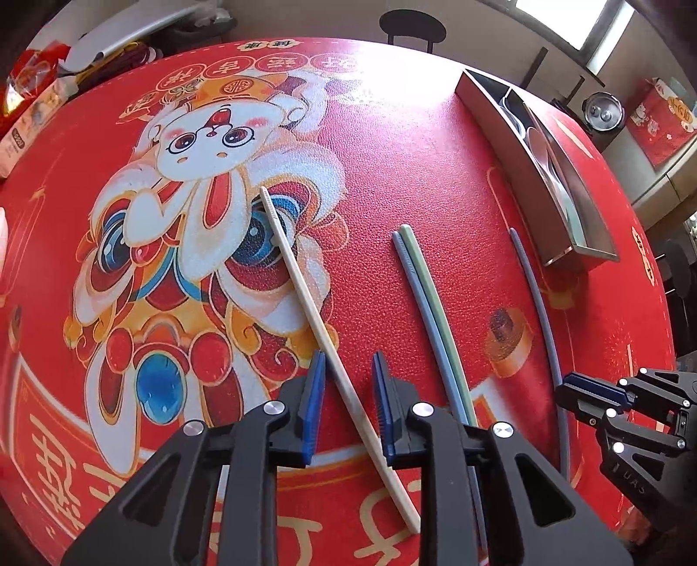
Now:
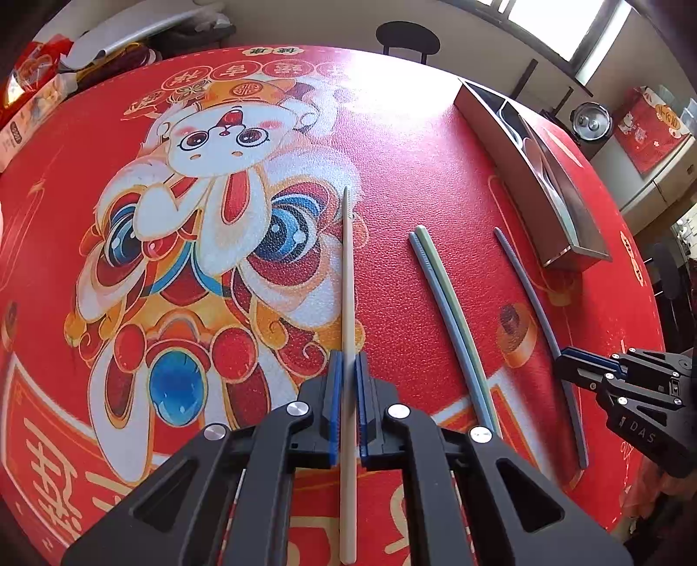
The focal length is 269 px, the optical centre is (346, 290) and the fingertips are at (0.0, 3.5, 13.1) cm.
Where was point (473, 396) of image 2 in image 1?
[452, 408]
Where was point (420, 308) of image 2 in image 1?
[399, 314]
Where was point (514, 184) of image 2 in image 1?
[516, 177]
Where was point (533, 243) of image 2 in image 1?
[534, 241]
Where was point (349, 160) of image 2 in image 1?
[335, 156]
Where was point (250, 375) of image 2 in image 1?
[224, 379]
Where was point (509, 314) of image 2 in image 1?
[501, 319]
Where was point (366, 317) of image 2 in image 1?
[341, 323]
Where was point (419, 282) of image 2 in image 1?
[400, 286]
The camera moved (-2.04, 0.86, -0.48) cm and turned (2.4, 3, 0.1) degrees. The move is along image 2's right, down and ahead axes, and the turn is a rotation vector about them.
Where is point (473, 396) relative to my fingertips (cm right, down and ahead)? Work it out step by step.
Same point in image 1: (452, 408)
Lens distortion: too large to triangulate
Depth ≈ 13.0 cm
Right of the camera ≈ 7.1 cm
Down from the camera ≈ 6.0 cm
From the fingertips = (right, down, depth) - fingertips = (7.1, 6.0, 13.0) - (0.0, 3.5, 13.1) = (7.1, 2.5, -0.1) cm
Between the fingers? no
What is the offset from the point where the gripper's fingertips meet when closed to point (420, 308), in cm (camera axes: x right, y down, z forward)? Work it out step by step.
Same point in image 1: (399, 314)
Lens distortion: small
Without the rotation = (399, 314) rotated by (-2.4, -3, -0.1) degrees = (385, 325)
Disparity in x = 385 - 420 = -35 px
Pixels from centre = 385 - 346 = 39 px
Depth = (focal length · move right - pixels from centre · move ahead) / disparity = (269 · (-2.04) - 39 · (-0.48)) / (-35) = (-548.76 - (-18.72)) / (-35) = -530.04 / (-35) = 15.1 cm
Right of the camera ≈ 4.3 cm
Down from the camera ≈ 1.1 cm
From the fingertips = (right, down, depth) - fingertips = (4.3, 1.1, 15.1) - (0.0, 3.5, 13.1) = (4.3, -2.4, 2.0) cm
Between the fingers? no
